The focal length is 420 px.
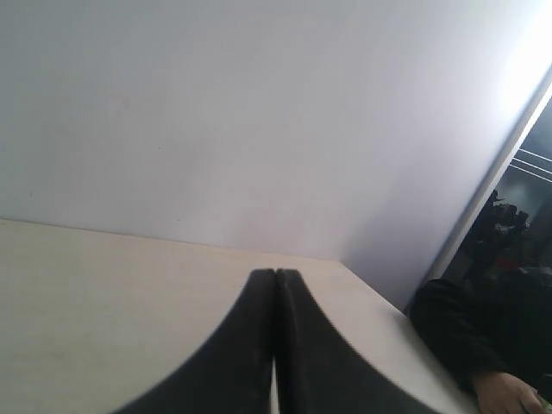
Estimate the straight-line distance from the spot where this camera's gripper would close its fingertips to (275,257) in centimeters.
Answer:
85.5

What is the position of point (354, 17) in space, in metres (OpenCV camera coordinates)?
(0.151, -0.319, 0.801)

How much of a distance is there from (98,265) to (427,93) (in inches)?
31.33

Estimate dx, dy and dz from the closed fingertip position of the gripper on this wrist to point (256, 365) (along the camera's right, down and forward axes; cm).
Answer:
(-0.5, -0.2, -4.8)

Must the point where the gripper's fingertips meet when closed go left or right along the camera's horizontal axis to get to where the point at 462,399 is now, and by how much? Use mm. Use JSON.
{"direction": "right", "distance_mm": 315}

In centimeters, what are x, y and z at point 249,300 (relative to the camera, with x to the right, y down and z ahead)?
(-0.6, 2.5, 9.5)

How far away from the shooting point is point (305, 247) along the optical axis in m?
1.033

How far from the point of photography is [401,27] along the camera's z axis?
0.869m

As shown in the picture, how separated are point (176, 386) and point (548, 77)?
142.8 cm

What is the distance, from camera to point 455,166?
119.9cm

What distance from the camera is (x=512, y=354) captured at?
2.572ft

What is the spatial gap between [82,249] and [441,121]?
0.869 metres

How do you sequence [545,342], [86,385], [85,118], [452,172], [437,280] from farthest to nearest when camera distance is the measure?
[452,172]
[437,280]
[545,342]
[85,118]
[86,385]

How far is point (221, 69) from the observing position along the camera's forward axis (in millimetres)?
708

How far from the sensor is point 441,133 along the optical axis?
3.595 ft

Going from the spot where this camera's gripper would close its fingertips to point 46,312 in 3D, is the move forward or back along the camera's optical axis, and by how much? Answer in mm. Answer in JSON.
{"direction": "forward", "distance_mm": 357}

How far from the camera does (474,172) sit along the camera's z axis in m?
1.271

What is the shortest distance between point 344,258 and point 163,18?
756 millimetres

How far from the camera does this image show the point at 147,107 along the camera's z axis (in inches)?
26.31

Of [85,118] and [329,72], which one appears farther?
[329,72]

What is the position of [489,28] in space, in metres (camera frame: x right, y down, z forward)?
(0.504, -0.372, 1.005)

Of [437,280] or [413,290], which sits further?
[413,290]

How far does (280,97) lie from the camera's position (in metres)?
0.796

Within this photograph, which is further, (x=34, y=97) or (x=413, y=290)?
(x=413, y=290)

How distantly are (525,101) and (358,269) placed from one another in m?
0.682

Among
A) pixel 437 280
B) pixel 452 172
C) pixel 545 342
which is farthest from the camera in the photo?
pixel 452 172

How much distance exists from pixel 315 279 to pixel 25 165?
604mm
